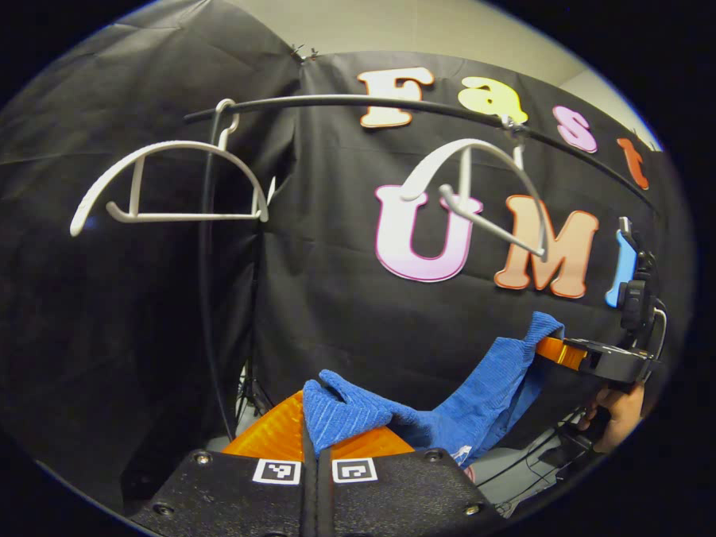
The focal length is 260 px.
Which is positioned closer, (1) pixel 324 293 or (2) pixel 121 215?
(2) pixel 121 215

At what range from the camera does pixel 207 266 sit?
0.28m

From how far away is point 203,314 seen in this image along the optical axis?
289mm

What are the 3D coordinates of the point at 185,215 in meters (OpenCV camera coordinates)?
(-0.168, -0.062, 0.205)

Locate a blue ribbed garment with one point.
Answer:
(458, 409)

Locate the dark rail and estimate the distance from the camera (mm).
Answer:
(363, 102), 236 mm

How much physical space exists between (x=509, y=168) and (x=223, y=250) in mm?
903

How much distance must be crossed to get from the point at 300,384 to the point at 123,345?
67.4cm

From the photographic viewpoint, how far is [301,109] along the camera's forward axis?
28.91 inches

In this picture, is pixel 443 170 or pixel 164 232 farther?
pixel 443 170

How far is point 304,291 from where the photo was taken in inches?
31.46

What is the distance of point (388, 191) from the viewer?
2.473 feet

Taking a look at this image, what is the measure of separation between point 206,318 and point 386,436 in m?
0.30

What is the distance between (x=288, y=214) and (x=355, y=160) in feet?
0.99

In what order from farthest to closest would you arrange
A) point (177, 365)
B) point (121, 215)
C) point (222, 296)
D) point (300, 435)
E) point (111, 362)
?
point (222, 296) > point (177, 365) > point (111, 362) > point (121, 215) > point (300, 435)

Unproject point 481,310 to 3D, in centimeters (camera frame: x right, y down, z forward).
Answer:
(37.3, 13.5, 68.9)

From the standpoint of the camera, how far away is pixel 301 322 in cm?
80.6

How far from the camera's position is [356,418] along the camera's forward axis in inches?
3.80

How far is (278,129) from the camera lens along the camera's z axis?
26.53 inches
